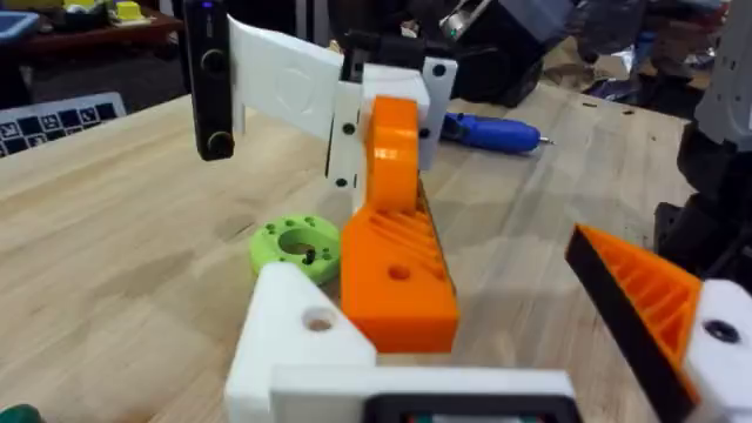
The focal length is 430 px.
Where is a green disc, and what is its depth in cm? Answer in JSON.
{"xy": [296, 240], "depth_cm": 41.9}
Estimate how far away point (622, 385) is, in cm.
33.1
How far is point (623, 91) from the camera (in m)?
1.261
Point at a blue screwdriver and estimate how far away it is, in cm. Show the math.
Pixel: (495, 134)
Edges: (495, 149), (499, 119)
Size in the image = sqrt((499 - 495)^2 + (149 - 119)^2) = 30 px
True size ≈ 4.3 cm
Depth = focal length * true size / size in the image = 430 * 4.3 / 30 = 61.6 cm
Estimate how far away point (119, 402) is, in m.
0.285
